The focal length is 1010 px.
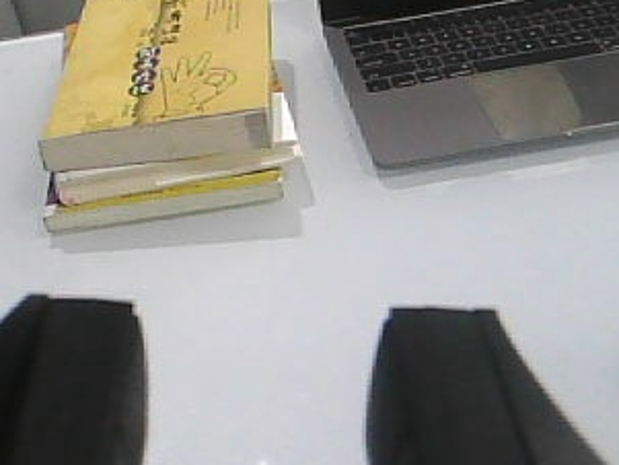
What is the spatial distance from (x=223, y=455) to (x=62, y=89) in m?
0.288

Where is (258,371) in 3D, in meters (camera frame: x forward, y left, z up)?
(0.531, 0.027, -0.071)

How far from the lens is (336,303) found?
0.565 meters

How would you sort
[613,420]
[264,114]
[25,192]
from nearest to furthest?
1. [613,420]
2. [264,114]
3. [25,192]

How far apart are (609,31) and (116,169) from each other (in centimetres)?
38.3

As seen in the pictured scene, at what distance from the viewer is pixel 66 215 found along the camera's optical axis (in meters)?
0.632

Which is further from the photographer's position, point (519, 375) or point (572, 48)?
point (572, 48)

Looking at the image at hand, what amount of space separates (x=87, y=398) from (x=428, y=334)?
0.037 m

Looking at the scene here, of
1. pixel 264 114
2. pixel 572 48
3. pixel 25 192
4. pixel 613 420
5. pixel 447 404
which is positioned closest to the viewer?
pixel 447 404

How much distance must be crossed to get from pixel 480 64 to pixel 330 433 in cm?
34.2

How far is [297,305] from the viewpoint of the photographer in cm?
56.7

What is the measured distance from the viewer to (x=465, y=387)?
0.101m

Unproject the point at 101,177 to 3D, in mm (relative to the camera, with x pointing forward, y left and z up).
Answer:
(626, 130, 34)

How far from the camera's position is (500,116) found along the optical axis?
0.678m

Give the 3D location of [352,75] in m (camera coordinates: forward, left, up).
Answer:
(0.741, -0.032, 0.116)

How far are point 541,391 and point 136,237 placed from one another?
0.543m

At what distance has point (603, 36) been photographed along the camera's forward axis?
75.1cm

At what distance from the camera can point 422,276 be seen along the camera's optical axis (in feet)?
1.891

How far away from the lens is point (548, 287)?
0.559m

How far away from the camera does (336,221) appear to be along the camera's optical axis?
62.2 cm

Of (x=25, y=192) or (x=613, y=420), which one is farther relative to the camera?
(x=25, y=192)

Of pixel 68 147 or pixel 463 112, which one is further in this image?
pixel 463 112

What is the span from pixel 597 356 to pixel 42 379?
1.490ft
